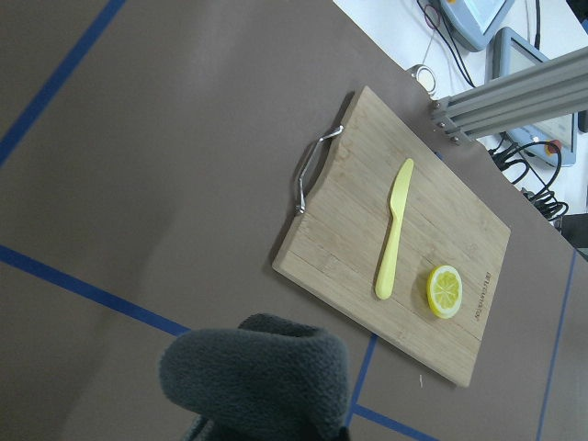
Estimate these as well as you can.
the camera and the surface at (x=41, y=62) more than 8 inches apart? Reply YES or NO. YES
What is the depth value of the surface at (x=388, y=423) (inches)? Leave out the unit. 19.1
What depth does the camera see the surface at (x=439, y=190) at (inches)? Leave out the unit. 21.4
